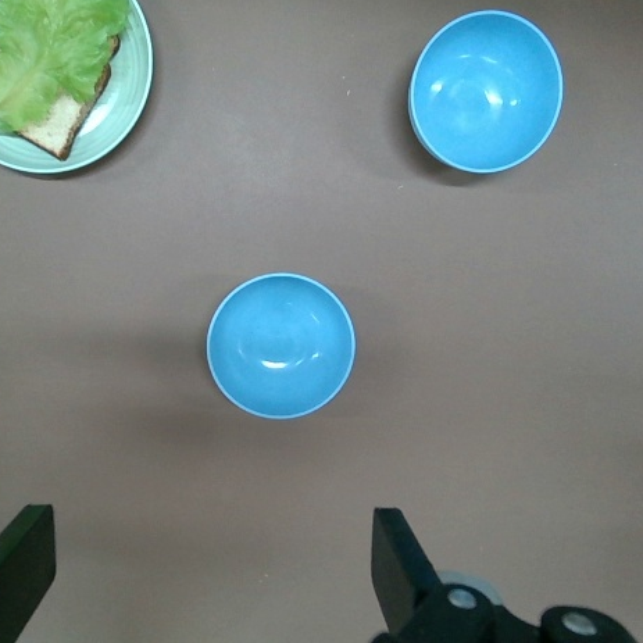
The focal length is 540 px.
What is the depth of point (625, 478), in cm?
57.3
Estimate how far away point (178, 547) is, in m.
0.570
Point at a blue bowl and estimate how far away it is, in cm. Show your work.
Pixel: (488, 79)
Edge pixels: (414, 73), (558, 109)
Size in pixels = sqrt((558 - 414)^2 + (109 - 73)^2) = 148 px
Actual size ≈ 13.0 cm
Depth = focal length * actual size / size in pixels = 540 * 13.0 / 148 = 47.4 cm
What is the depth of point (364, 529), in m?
0.573
